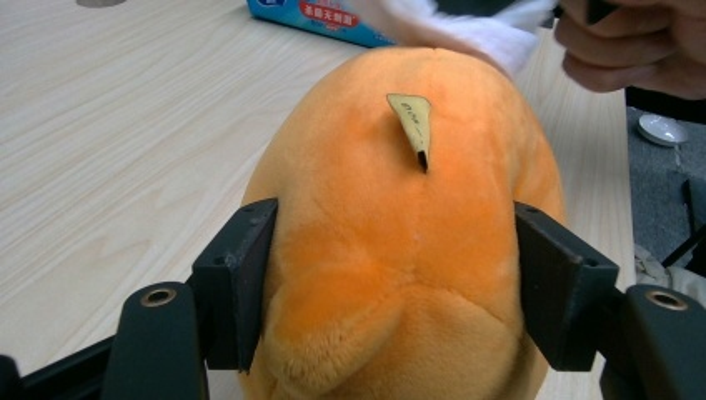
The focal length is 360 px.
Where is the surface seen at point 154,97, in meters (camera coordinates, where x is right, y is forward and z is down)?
(-0.149, 0.269, -0.077)

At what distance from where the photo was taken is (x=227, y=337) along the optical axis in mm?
69

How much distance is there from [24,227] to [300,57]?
23.0cm

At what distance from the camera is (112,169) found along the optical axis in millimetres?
218

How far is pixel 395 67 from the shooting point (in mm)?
93

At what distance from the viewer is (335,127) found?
0.084 metres

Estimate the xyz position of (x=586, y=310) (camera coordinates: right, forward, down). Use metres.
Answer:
(0.041, 0.063, 0.019)

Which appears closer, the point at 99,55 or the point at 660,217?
the point at 99,55

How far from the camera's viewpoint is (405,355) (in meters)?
0.061

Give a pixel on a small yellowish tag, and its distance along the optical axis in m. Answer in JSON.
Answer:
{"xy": [415, 125], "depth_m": 0.076}

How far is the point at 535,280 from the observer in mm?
74

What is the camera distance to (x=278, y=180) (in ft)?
0.291

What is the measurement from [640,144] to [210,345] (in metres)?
1.627

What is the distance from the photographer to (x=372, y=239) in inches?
2.80

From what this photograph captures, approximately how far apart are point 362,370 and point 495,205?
0.141ft

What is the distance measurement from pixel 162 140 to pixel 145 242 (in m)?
0.083

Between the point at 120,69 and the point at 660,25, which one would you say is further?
the point at 120,69

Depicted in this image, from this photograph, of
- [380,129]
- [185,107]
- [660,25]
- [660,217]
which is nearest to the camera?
[380,129]
